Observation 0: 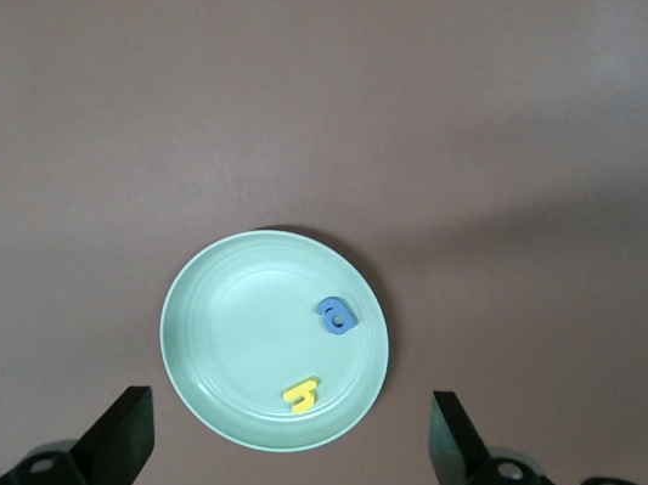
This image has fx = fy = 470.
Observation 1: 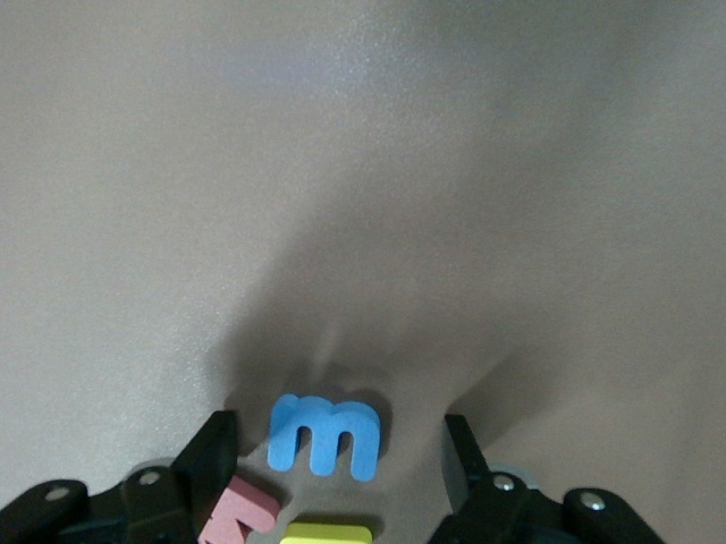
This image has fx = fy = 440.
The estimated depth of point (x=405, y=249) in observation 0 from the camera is 40.1 cm.
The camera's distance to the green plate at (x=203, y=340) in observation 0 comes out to 43.2 cm.
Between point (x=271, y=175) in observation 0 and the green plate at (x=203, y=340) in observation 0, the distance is 16.4 cm.
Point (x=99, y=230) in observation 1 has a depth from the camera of 14.3 cm.
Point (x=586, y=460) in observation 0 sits 41.2 cm from the camera.
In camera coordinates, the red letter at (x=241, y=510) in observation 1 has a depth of 14.7 cm.
